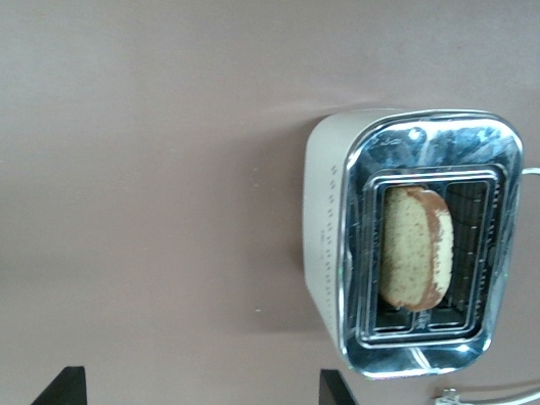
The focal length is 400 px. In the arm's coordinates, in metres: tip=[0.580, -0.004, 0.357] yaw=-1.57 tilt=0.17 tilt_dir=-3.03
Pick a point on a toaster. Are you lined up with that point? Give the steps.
Toaster: at (460, 154)
Where the gripper would land: (215, 202)
Gap right in the picture ≈ 0.202 m
Gap up in the picture ≈ 0.074 m
Picture right, in the arm's axes = (cos(yaw), sin(yaw)) = (cos(-1.57), sin(-1.57)) = (0.001, -1.000)
Picture up, in the arm's axes = (-sin(yaw), cos(yaw)) = (1.000, 0.001)
Move = gap right × picture right + gap up × picture up = 0.202 × (0.001, -1.000) + 0.074 × (1.000, 0.001) = (0.074, -0.202) m
New position = tip + move = (0.580, -0.004) + (0.074, -0.202) = (0.654, -0.206) m
Length of the move = √(0.074² + (-0.202)²) = 0.215 m
Lined up (within 0.02 m)? 0.215 ≥ 0.02, so no
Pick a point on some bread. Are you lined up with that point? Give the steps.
Bread: at (417, 224)
Where the gripper would land: (215, 202)
Gap right in the picture ≈ 0.168 m
Gap up in the picture ≈ 0.019 m, after correcting for the viewing angle (in raw pixels, the point is below the landing spot)
Picture right, in the arm's axes = (cos(yaw), sin(yaw)) = (cos(-1.57), sin(-1.57)) = (0.001, -1.000)
Picture up, in the arm's axes = (-sin(yaw), cos(yaw)) = (1.000, 0.001)
Move = gap right × picture right + gap up × picture up = 0.168 × (0.001, -1.000) + 0.019 × (1.000, 0.001) = (0.019, -0.168) m
New position = tip + move = (0.580, -0.004) + (0.019, -0.168) = (0.599, -0.172) m
Length of the move = √(0.019² + (-0.168)²) = 0.169 m
Lined up (within 0.02 m)? 0.169 ≥ 0.02, so no
